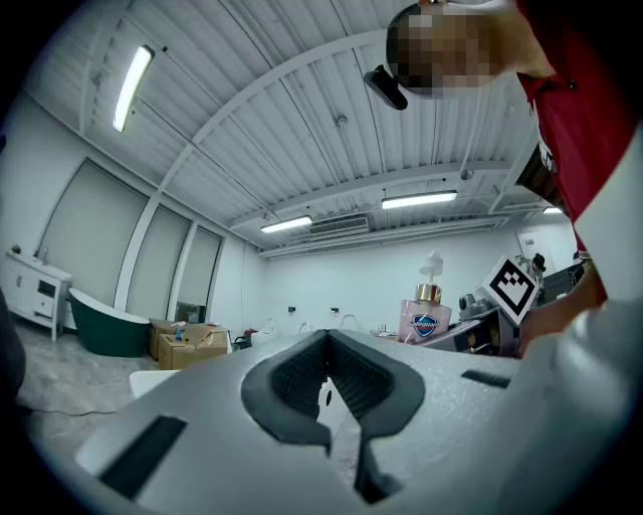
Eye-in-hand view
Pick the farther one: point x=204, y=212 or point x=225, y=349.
Looking at point x=204, y=212 and point x=225, y=349, the one further back is point x=204, y=212.
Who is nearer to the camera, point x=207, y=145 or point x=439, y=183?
In this photo, of point x=207, y=145 and point x=439, y=183, the one closer to the camera is point x=207, y=145.
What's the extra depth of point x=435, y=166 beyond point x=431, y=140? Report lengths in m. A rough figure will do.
The extra depth of point x=435, y=166 over point x=431, y=140 is 0.3 m.
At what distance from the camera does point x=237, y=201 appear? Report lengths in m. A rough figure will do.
Point x=237, y=201 has a depth from the camera of 2.8 m.
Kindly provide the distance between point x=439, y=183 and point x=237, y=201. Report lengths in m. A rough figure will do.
Measured point to point, point x=439, y=183 and point x=237, y=201 are 3.8 m apart.
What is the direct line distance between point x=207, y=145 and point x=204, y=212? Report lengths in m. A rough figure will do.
The distance separating point x=207, y=145 and point x=204, y=212 is roughly 1.7 m.
